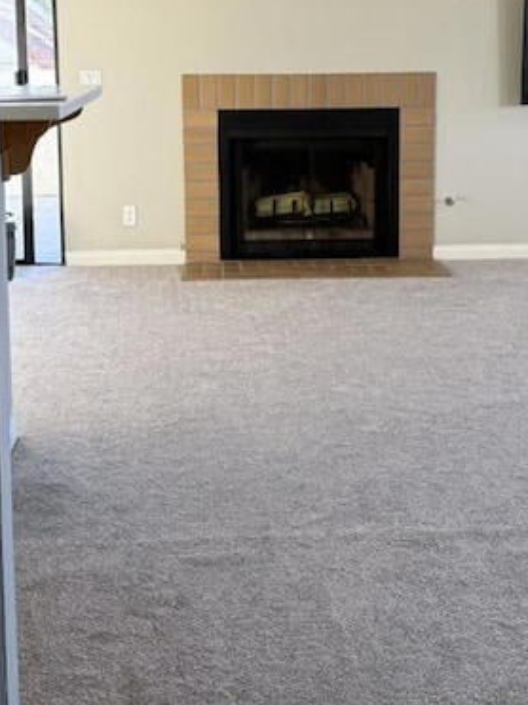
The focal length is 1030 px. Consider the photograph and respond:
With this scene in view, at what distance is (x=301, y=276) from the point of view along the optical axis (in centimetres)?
558

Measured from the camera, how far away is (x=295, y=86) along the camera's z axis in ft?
18.5

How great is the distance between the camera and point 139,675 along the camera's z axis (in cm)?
220

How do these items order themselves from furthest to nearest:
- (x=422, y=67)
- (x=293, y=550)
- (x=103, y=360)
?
(x=422, y=67)
(x=103, y=360)
(x=293, y=550)

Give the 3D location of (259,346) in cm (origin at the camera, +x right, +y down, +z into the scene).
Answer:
(-2, -3, 438)

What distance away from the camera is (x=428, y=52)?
5653mm

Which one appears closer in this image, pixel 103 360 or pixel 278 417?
pixel 278 417

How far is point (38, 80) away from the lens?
5589 millimetres

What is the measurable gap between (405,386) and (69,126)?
278cm

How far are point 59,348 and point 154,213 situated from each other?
167 centimetres

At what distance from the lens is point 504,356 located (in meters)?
4.20

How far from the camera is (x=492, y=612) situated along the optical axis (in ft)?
7.87

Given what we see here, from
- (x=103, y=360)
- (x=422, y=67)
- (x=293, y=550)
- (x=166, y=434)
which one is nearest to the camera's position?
(x=293, y=550)

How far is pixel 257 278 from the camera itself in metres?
5.54

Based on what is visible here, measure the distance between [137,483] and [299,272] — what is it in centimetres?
275

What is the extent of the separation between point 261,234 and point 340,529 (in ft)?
11.1

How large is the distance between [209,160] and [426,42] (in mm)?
1399

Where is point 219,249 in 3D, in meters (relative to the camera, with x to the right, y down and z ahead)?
(-0.26, -0.59, 5.88)

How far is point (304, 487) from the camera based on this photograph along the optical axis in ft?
10.00

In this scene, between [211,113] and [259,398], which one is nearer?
[259,398]

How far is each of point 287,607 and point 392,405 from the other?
1381 mm

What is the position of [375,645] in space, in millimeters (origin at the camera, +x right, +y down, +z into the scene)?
(236, 610, 2282)
